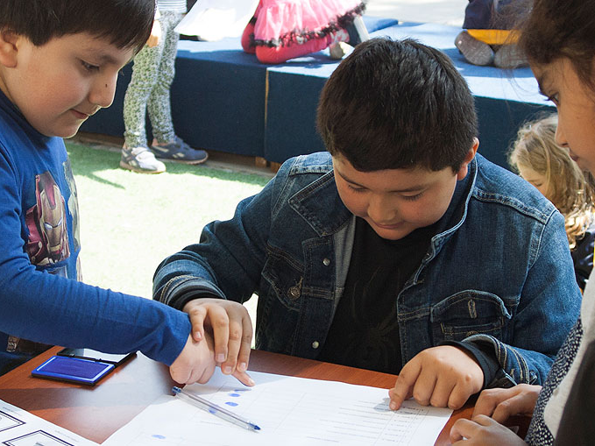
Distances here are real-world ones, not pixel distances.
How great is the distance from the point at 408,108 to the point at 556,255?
329 millimetres

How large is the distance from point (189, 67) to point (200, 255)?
3155 mm

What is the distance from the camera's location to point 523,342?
1.23 m

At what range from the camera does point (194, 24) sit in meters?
4.48

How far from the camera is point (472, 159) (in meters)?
1.29

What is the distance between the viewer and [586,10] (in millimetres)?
950

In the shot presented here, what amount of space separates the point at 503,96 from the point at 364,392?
8.83 ft

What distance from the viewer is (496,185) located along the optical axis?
4.30ft

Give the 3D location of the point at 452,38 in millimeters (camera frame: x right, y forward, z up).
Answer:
(920, 4957, 1099)

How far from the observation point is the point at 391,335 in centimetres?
132

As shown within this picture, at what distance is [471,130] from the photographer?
120cm

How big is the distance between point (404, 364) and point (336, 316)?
0.43 feet

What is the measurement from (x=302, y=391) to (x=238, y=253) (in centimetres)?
35

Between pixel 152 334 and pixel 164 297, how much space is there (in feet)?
0.63

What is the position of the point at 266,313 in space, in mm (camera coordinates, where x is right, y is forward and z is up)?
(-51, 1365, -149)

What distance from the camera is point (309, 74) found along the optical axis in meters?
3.98

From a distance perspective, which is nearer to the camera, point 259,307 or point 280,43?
point 259,307

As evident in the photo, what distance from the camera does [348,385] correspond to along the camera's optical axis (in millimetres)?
1103

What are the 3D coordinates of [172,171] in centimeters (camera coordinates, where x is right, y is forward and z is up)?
(-64, 418, 26)

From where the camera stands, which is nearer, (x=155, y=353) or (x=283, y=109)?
(x=155, y=353)

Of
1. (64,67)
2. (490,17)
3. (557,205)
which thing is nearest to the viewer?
(64,67)

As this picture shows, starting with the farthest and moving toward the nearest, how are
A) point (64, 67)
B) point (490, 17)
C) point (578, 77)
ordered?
1. point (490, 17)
2. point (64, 67)
3. point (578, 77)

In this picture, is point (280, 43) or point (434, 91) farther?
point (280, 43)
